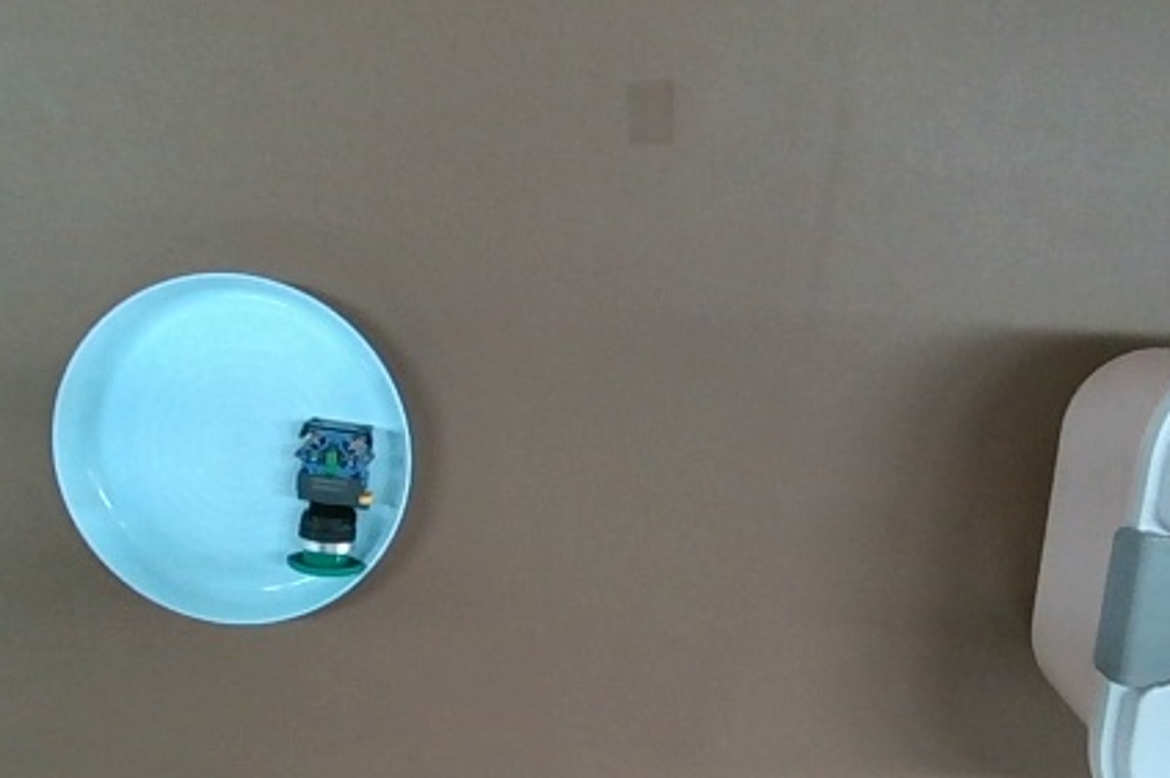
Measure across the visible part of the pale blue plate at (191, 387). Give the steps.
Actual span ≈ 18.4 cm
Edge pixels: (231, 274), (231, 622)
Apparent span = 622 - 274 = 348 px
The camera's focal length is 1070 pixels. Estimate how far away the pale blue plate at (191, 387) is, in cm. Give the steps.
Depth = focal length * actual span / apparent span = 1070 * 18.4 / 348 = 56.6 cm
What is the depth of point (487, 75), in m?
0.53
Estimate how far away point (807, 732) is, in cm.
61.0
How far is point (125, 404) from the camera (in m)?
0.56
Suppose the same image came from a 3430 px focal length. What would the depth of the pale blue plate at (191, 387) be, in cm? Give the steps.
Depth = focal length * actual span / apparent span = 3430 * 18.4 / 348 = 181.4 cm
